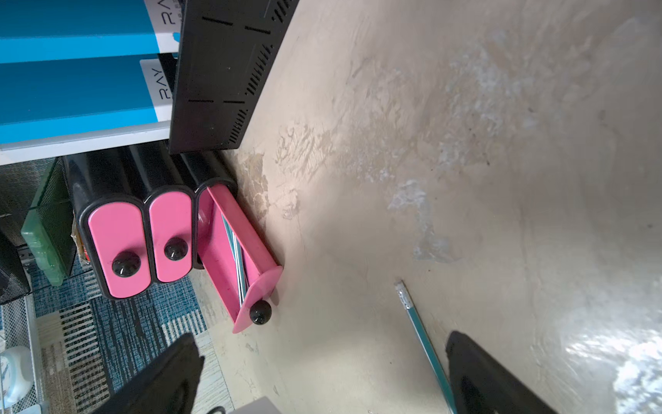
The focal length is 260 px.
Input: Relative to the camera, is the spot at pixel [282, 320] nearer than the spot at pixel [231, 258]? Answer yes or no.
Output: yes
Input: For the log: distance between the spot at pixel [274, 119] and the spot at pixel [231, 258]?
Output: around 26.3 centimeters
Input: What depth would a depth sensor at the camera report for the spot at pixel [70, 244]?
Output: around 57.3 centimeters
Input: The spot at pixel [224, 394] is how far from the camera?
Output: around 76.5 centimeters
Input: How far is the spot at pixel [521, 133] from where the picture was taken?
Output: around 13.5 centimeters
